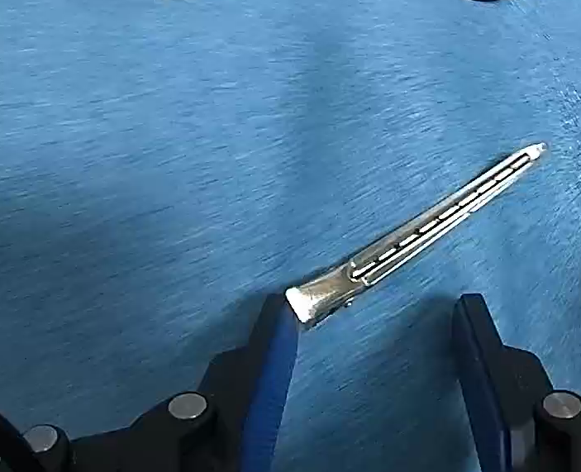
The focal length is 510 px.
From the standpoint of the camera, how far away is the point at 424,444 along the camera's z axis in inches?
4.52

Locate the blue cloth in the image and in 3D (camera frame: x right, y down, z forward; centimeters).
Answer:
(9, 120), at (-9.0, -3.3, 14.0)

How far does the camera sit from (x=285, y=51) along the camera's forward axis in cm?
15.5

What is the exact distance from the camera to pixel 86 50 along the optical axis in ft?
0.499

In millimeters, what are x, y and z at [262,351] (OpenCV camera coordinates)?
(-6, 23, 100)

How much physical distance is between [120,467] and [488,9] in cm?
18.5

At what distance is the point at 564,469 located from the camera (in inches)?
2.50

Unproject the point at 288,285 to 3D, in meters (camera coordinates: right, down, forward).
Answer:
(-0.001, 0.013, 0.129)

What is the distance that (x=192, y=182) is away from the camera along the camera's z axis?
13.8 centimetres

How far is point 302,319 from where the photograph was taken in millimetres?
123

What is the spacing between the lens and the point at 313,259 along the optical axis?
13.1cm

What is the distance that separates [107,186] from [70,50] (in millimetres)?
55

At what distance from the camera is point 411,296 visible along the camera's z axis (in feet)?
0.421

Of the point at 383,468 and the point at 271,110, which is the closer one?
the point at 383,468

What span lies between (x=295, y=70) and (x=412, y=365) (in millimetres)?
94

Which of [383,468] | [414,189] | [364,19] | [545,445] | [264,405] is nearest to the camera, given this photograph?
[545,445]

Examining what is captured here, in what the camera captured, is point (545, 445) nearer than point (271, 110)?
Yes

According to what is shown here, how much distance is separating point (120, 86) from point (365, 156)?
0.079m
